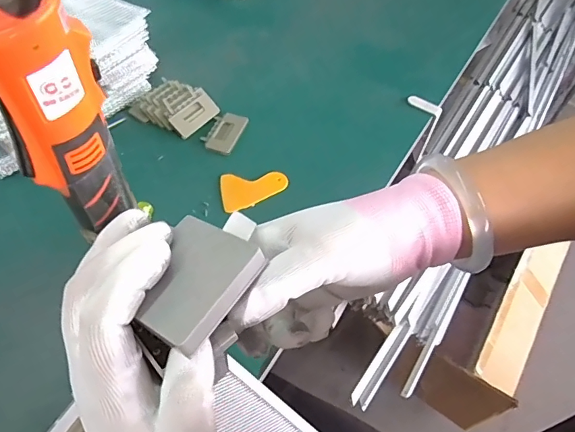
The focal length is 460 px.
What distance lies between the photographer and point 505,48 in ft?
3.607

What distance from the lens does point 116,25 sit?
69.7 cm

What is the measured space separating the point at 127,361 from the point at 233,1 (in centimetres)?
92.9

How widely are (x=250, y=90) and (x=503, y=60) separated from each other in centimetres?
63.3

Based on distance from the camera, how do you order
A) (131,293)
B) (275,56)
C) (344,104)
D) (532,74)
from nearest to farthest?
(131,293)
(344,104)
(275,56)
(532,74)

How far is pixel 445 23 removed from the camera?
0.967 m

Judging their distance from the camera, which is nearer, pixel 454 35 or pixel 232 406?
pixel 232 406

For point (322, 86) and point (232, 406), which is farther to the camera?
point (322, 86)

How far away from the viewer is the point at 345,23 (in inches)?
39.87

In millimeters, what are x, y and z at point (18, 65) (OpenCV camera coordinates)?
(-103, -58, 175)

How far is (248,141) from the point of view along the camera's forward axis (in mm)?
737

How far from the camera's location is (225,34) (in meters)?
0.923

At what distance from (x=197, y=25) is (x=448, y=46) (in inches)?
20.04

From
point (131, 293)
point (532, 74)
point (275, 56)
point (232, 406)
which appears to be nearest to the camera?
point (131, 293)

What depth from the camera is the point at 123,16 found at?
2.346 ft

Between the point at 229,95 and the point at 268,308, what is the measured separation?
64.9cm

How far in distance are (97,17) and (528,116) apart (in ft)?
2.901

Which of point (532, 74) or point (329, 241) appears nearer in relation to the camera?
point (329, 241)

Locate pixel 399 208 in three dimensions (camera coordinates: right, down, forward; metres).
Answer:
(0.061, -0.004, 0.249)

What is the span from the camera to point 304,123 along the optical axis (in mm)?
765

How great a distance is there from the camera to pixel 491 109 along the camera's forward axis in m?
1.003

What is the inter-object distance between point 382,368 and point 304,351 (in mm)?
583

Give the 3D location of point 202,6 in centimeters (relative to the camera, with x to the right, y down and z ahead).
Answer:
(-17.7, -43.5, 94.8)
